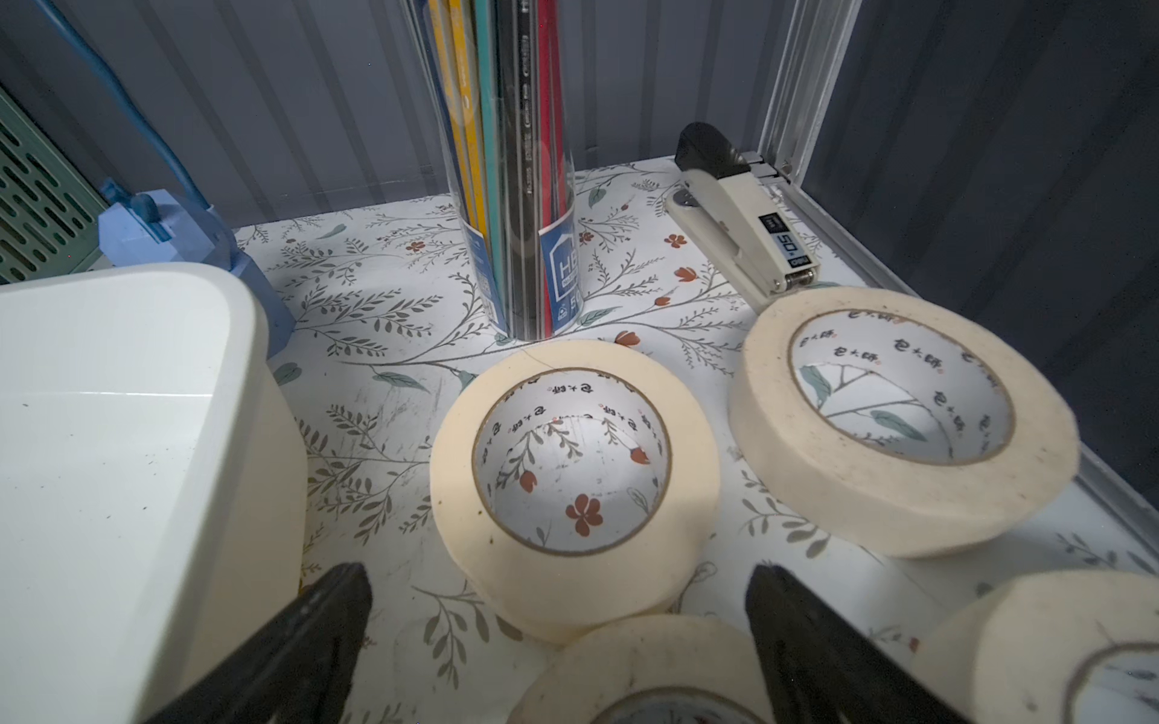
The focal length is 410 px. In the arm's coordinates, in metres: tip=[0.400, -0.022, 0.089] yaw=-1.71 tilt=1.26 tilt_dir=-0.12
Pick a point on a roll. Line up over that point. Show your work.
Roll: pixel (577, 463)
Going straight down, the gripper lands at: (576, 638)
Gap right in the picture ≈ -0.001 m
Gap up in the picture ≈ 0.079 m
Picture right, in the arm's axes = (cos(yaw), sin(yaw)) = (cos(-1.71), sin(-1.71)) = (-0.139, -0.990)
Picture up, in the arm's axes = (-sin(yaw), cos(yaw)) = (0.990, -0.139)
Move = gap right × picture right + gap up × picture up = -0.001 × (-0.139, -0.990) + 0.079 × (0.990, -0.139) = (0.078, -0.010) m
New position = tip + move = (0.400, -0.022) + (0.078, -0.010) = (0.478, -0.032) m
Length of the move = √(0.078² + (-0.010)²) = 0.079 m
Lined up to begin with (within 0.02 m)? 0.079 ≥ 0.02, so no
